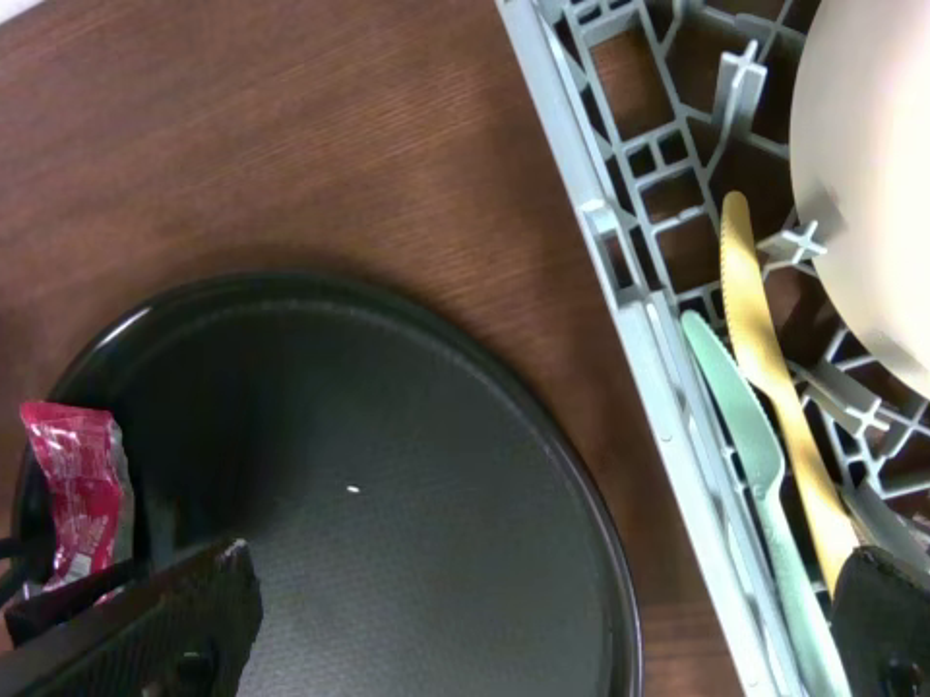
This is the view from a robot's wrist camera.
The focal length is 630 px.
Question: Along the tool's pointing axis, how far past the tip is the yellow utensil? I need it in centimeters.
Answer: 15.5

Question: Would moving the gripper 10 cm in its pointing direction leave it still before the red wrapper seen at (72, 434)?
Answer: Yep

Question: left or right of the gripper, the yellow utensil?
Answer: right

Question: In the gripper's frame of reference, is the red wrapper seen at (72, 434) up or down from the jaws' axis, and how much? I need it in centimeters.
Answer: 11.7 down

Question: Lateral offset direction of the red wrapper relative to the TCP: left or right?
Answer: left

